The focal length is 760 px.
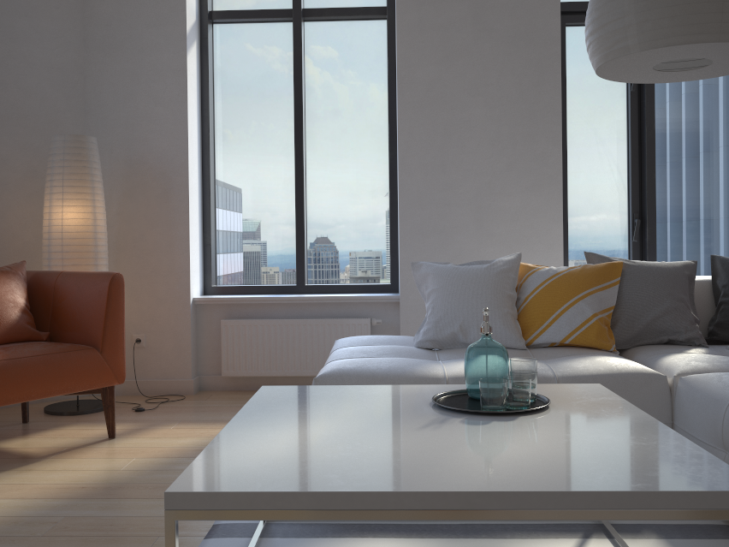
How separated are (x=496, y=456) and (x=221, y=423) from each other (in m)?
2.58

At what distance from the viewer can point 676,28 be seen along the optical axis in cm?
217

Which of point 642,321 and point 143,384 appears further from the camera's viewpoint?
point 143,384

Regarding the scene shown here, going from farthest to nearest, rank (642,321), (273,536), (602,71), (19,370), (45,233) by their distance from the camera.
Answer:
(45,233) → (642,321) → (19,370) → (602,71) → (273,536)

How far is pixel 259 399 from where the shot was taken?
7.41ft

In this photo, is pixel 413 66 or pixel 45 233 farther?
pixel 413 66

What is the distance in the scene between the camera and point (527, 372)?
2141mm

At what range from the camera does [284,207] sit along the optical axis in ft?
16.9

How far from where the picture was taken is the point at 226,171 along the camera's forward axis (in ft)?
16.9

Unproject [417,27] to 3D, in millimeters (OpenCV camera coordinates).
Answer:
(328, -1506, 4621)

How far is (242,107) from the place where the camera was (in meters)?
5.14

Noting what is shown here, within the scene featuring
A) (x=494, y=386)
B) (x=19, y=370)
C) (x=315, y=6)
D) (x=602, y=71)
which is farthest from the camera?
(x=315, y=6)

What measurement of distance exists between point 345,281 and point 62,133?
2018 millimetres

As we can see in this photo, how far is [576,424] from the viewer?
6.21 ft

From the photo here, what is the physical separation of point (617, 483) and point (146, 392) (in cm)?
380

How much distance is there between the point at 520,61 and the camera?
182 inches

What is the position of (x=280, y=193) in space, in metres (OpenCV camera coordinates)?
(-0.57, -0.55, 5.15)

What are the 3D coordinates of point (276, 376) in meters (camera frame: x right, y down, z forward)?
(-0.55, 0.64, 4.76)

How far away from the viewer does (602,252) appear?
5094 millimetres

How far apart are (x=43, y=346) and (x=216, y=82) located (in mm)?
2406

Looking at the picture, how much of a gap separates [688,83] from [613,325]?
7.88 feet

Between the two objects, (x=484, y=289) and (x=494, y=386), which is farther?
(x=484, y=289)

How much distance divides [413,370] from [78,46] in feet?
10.4
